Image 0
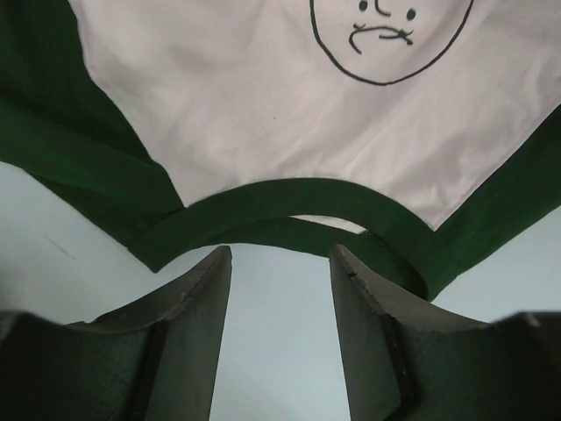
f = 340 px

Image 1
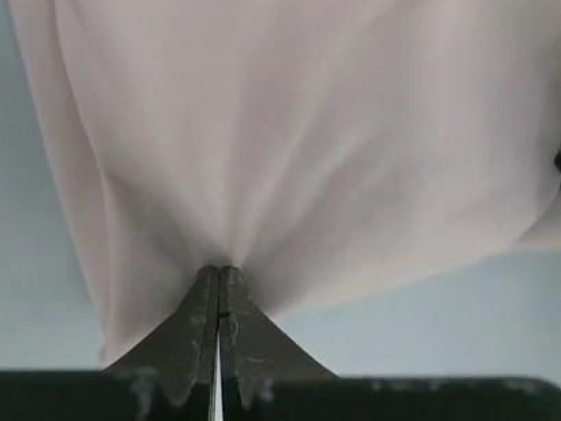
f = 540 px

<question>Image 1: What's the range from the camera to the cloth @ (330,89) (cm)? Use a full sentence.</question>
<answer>The cloth @ (330,89) has a depth from the camera of 13.8 cm.</answer>
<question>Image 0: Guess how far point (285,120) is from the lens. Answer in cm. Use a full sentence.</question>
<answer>Along the camera's viewing axis, point (285,120) is 21.6 cm out.</answer>
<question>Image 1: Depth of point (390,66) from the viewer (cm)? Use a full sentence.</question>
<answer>The depth of point (390,66) is 14.0 cm.</answer>
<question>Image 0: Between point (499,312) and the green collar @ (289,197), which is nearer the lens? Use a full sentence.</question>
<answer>Checking the green collar @ (289,197) against point (499,312), the one with less depth is the green collar @ (289,197).</answer>
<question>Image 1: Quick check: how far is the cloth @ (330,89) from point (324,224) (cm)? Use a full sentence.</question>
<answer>The estimated distance from point (324,224) to the cloth @ (330,89) is 3.7 cm.</answer>
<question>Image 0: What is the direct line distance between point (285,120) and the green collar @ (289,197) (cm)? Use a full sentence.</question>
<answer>Measured point to point, point (285,120) and the green collar @ (289,197) are 5.0 cm apart.</answer>
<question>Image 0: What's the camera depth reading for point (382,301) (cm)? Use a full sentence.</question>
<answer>The z-distance from the camera to point (382,301) is 8.7 cm.</answer>
